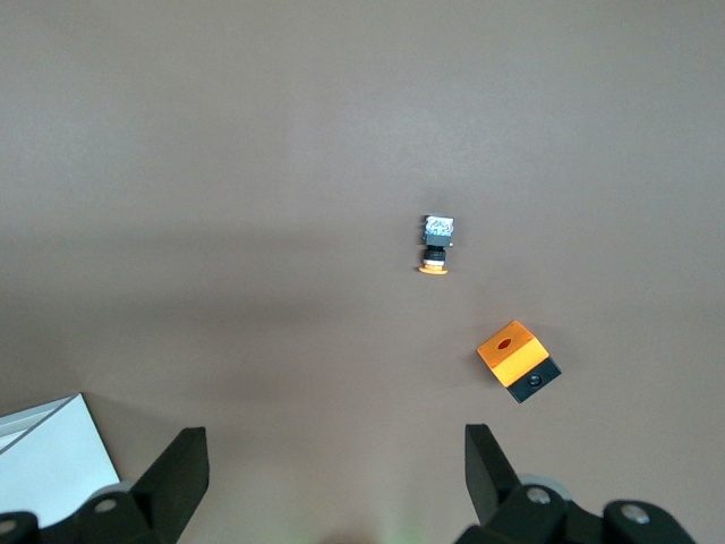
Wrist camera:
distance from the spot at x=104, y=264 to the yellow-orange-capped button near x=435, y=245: 457 millimeters.
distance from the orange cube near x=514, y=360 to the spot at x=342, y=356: 239 millimeters.
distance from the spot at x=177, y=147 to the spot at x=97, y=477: 483 millimeters.
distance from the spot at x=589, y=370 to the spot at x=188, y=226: 615 millimeters.
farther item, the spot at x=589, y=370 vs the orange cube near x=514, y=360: The spot at x=589, y=370.
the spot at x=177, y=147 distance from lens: 575 millimeters.
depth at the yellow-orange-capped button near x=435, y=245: 582 millimeters.
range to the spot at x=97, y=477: 627 millimeters.
